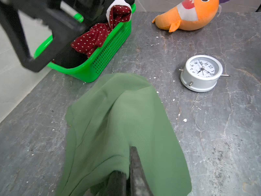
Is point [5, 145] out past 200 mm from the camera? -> Yes.
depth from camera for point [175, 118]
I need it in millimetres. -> 273 mm.
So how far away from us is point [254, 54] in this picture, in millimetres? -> 315 mm.
